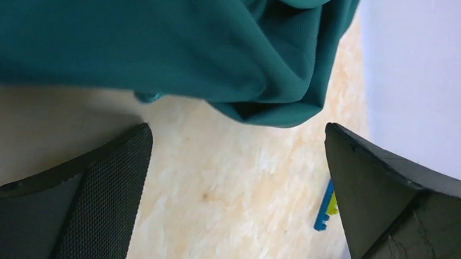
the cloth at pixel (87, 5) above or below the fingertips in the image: above
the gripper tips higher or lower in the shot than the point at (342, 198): higher
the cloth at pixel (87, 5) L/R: left
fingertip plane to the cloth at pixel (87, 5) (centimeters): 1
